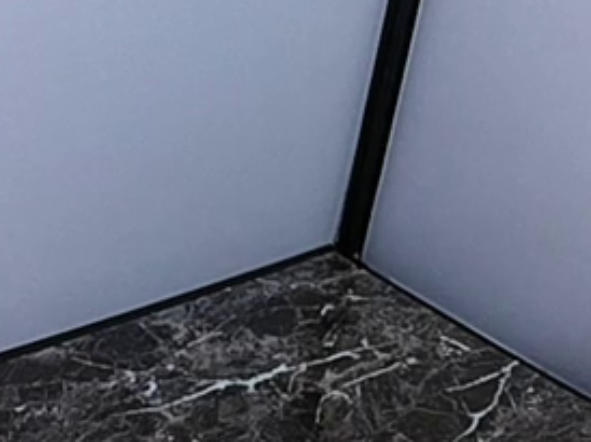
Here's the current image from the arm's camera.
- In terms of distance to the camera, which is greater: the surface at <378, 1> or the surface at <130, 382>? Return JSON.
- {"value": "surface at <378, 1>"}
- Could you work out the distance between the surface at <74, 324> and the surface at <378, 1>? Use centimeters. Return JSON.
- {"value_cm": 53.9}
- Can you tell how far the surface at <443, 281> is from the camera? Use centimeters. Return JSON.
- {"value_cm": 99.8}
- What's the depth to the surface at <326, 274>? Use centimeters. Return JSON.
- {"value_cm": 94.6}
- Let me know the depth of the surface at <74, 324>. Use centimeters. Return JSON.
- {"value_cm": 77.8}
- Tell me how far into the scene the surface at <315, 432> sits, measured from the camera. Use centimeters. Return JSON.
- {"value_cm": 67.8}
